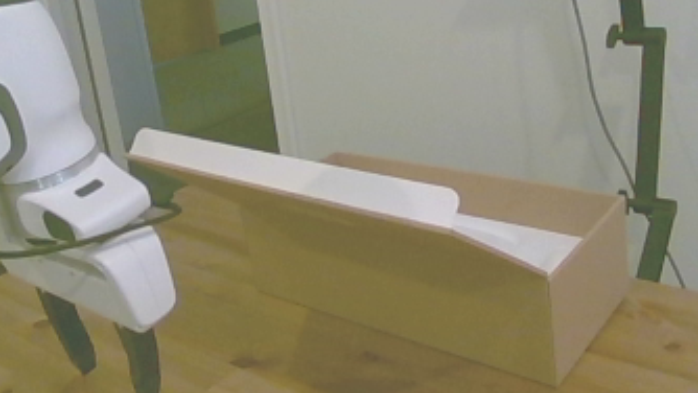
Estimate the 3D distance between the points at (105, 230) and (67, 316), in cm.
17.5
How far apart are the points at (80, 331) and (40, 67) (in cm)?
26.9
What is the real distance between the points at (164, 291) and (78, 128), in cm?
13.8
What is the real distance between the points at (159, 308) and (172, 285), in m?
0.019
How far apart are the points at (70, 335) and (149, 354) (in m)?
0.096
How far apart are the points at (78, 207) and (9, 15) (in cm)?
14.4
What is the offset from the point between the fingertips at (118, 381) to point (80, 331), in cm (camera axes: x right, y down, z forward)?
-3.6, -4.0, 1.3
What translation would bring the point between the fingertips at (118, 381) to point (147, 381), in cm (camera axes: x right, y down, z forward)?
3.4, -1.5, -4.2
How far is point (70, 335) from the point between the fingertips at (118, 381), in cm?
5.8
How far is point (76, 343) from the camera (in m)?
0.726
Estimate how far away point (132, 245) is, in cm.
60.0
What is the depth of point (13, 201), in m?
0.607
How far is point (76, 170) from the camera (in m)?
0.615
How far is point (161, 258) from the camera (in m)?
0.615
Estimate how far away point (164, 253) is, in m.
0.617
